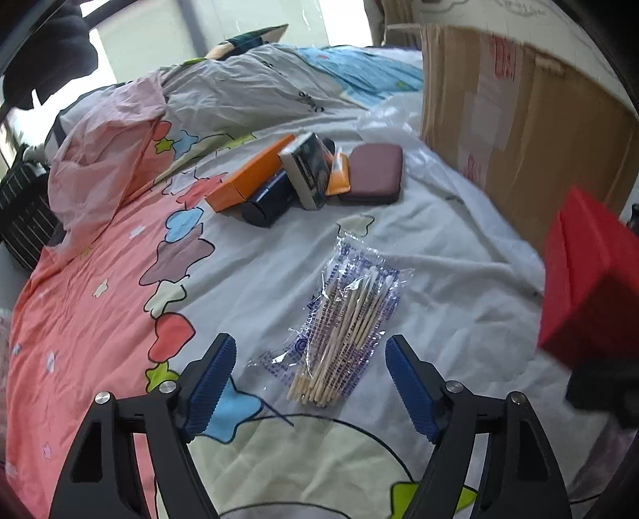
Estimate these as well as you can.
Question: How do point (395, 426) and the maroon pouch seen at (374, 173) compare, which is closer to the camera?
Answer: That would be point (395, 426).

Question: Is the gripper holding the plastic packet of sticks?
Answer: No, it's lying on the sheet.

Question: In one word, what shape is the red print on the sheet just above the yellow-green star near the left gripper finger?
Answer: Heart

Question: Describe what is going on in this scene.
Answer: A black two-fingered gripper with blue pads reaches over a rumpled, colourful bedsheet with cartoon prints. A clear plastic packet of thin sticks lies in front of it, with a cluster of small boxes and cases behind. A cardboard box and a red object sit on the right.

